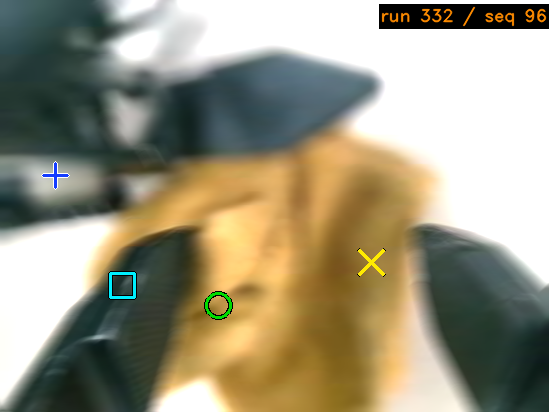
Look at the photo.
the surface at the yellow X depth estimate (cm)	10
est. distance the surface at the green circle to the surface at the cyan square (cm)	3
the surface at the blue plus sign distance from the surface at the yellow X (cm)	9
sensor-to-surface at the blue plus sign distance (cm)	9
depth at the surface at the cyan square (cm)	7
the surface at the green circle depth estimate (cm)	9
